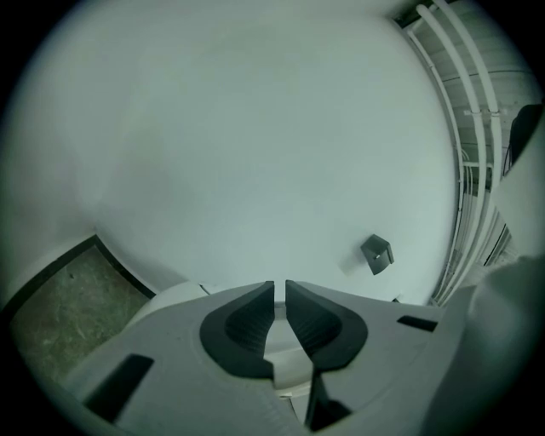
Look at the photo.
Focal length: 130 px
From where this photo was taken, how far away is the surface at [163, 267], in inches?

The surface at [163, 267] sits about 16.9 in away.

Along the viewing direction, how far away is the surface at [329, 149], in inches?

About 15.6 in.

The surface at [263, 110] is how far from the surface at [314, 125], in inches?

It comes to 6.8 in.

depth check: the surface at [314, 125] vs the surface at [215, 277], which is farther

Probably the surface at [215, 277].

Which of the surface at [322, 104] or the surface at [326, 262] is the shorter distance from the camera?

The surface at [322, 104], I think.

